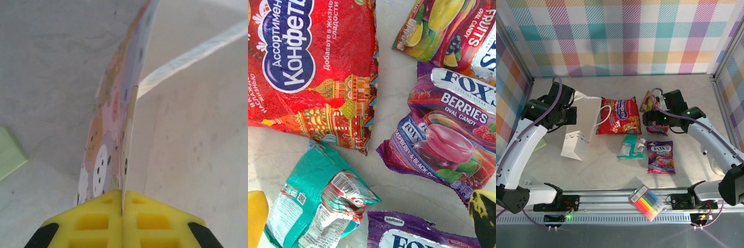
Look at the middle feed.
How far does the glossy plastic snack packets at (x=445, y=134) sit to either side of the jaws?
The off-center distance of the glossy plastic snack packets at (x=445, y=134) from the gripper centerline is 0.083 m right.
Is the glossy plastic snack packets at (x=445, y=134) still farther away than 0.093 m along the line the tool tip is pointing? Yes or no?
Yes
